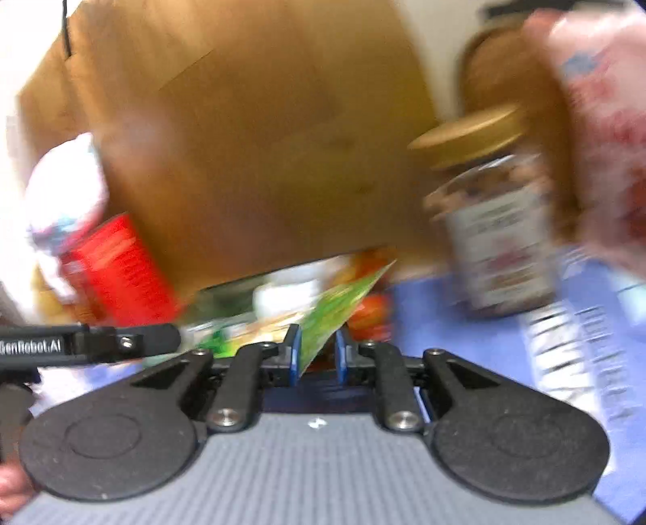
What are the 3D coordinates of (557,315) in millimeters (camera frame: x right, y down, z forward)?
(193, 45, 178)

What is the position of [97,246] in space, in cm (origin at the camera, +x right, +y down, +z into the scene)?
(-27.2, -1.4, 30.9)

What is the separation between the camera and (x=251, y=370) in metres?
0.078

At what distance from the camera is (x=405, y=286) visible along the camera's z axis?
30.9cm

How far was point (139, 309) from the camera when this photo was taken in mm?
355

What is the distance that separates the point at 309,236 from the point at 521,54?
30.9cm

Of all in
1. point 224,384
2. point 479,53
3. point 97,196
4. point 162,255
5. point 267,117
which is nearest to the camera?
point 224,384

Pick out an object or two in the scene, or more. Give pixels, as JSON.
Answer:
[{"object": "green snack packet", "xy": [335, 311]}]

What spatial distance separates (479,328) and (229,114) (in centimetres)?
31.7

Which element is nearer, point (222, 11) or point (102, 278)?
point (222, 11)

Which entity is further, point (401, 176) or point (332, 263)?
point (401, 176)

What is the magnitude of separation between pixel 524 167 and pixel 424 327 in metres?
0.157

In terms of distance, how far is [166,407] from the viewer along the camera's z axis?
55 millimetres

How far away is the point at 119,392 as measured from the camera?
0.056 metres

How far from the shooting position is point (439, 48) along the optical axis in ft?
0.688

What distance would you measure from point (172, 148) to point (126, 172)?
4.09 inches

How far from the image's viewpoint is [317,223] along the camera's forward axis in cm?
34.3

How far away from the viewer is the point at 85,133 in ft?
1.102
